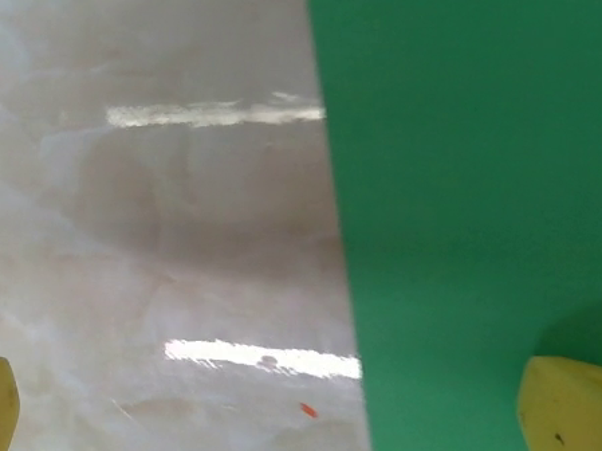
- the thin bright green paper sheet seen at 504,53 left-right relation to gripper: right
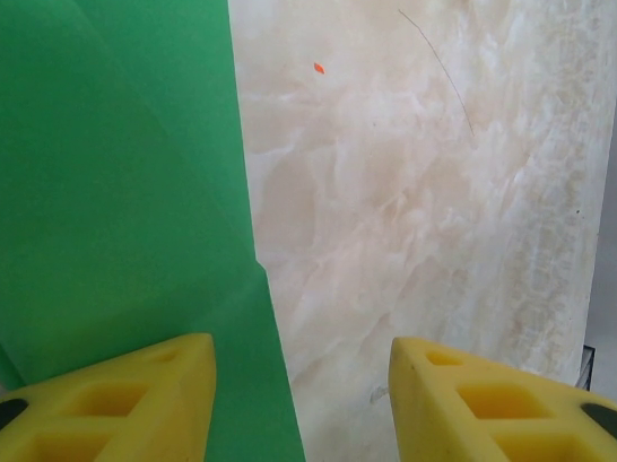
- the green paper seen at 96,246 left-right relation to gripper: left
